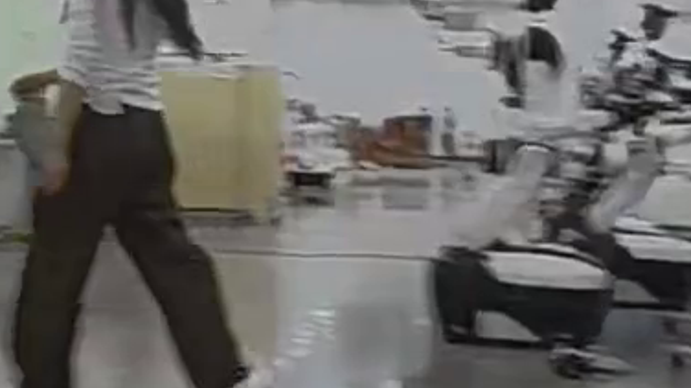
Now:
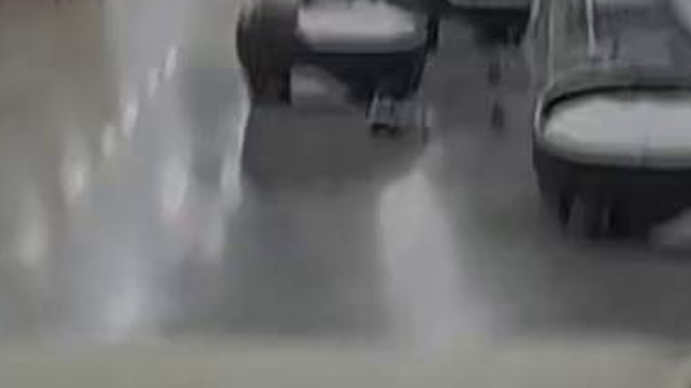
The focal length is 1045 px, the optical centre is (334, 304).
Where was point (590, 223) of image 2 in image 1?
out of view
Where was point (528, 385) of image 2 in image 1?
out of view
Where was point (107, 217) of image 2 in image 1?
out of view
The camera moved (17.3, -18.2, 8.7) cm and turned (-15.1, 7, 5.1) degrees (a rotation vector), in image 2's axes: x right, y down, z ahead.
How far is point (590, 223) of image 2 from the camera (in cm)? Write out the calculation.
Same point in image 1: out of view, so can't triangulate
Depth ≈ 258.8 cm
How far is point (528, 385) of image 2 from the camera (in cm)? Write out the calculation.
Same point in image 1: out of view, so can't triangulate
Depth ≈ 96.2 cm
